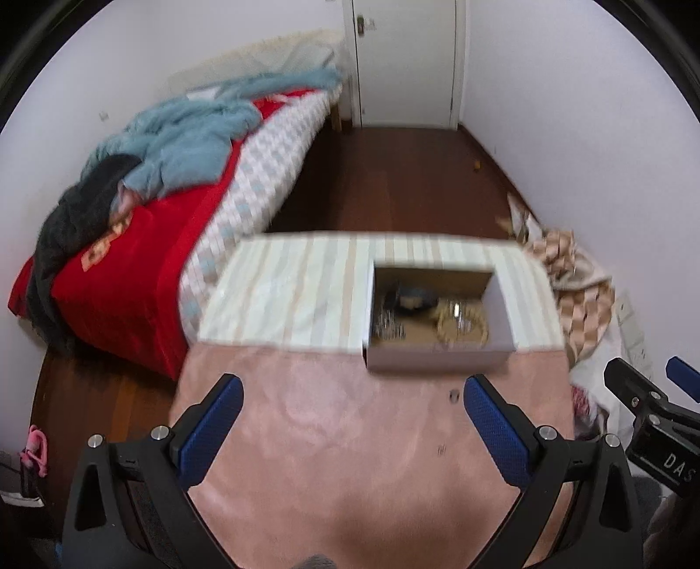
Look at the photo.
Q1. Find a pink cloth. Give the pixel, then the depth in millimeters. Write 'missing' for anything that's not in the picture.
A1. (341, 460), 266 mm

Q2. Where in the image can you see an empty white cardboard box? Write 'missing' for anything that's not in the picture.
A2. missing

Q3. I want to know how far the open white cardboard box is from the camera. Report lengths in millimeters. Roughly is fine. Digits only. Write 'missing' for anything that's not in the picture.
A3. 297

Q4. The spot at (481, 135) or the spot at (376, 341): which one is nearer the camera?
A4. spot at (376, 341)

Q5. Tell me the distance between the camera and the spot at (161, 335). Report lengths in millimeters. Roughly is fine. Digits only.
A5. 417

